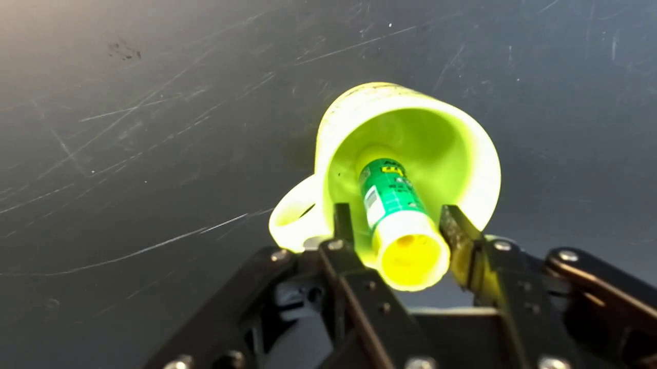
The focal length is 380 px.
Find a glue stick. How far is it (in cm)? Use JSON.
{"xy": [409, 245], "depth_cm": 16.5}
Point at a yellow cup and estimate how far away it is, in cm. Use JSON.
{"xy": [432, 128], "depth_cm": 24.3}
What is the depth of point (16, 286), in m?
0.29
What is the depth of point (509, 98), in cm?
25.6
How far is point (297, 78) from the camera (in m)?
0.25
